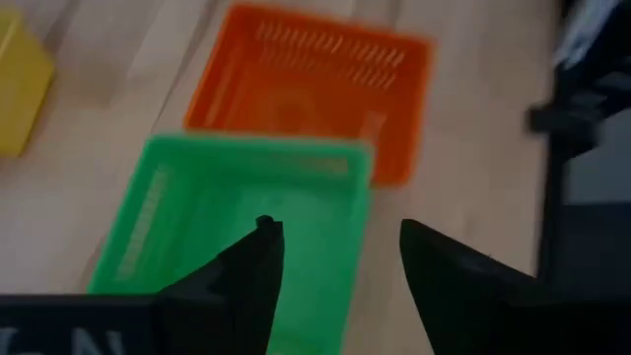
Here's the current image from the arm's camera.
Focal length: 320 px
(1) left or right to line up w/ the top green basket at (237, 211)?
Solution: left
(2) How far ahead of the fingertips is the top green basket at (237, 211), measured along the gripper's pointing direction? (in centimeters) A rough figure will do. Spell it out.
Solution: twelve centimetres
